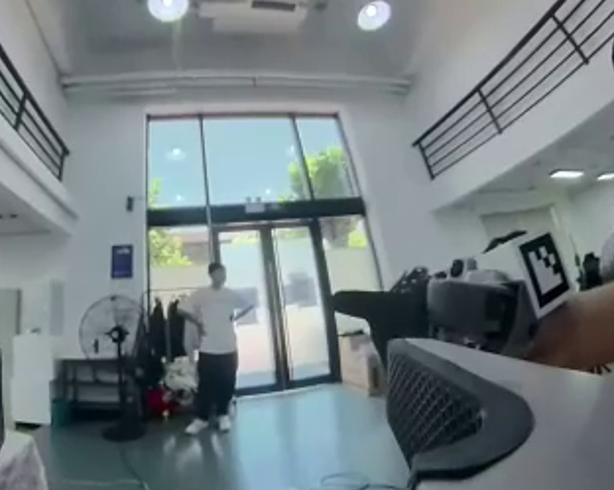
Operator: is point <467, 183> behind point <252, 294> depth-wise
Write 1 for yes and 0 for no.
Robot: 1
Operator: How far back from the lens is point <4, 156>? In m, please. Number only.
Robot: 1.68
Operator: What's the distance to point <60, 77> from the camera position? In m, please. Number only.
Robot: 3.29
Operator: I'm trying to tell which is farther from the camera, point <445, 154> or point <306, 311>.
Robot: point <445, 154>
Operator: Find the depth of point <306, 252>. In m, please. Number only.
Robot: 5.31
Operator: what's the real distance point <252, 294> to point <445, 154>
In m, please. Number only.
Robot: 4.58
